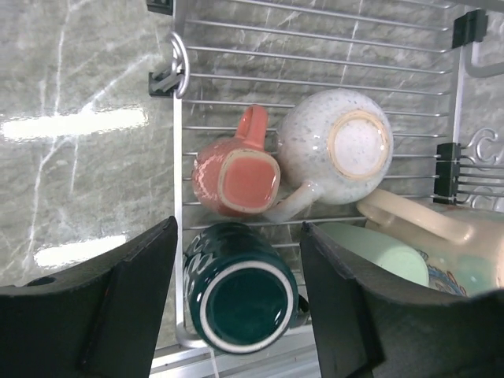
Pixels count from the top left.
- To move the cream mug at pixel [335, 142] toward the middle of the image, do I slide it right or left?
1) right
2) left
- 2
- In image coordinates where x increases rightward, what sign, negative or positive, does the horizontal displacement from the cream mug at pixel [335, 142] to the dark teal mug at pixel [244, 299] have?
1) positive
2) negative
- 2
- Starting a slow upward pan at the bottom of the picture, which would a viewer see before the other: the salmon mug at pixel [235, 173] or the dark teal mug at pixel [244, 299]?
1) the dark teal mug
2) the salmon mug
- 1
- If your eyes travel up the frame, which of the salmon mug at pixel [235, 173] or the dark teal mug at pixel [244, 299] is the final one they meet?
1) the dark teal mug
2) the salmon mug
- 2
